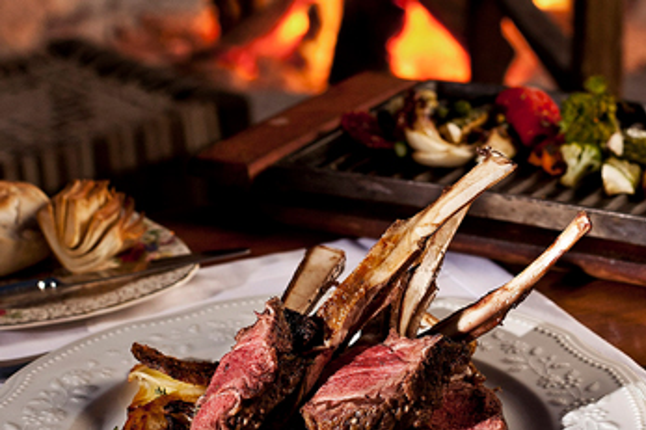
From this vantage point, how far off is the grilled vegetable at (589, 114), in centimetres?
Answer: 98.5
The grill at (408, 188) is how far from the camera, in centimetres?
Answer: 94.3
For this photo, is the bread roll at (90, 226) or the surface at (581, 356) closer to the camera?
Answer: surface at (581, 356)
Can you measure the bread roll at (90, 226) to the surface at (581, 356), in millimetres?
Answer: 305
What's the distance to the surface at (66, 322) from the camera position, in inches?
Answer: 34.5
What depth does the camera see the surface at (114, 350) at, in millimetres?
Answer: 798
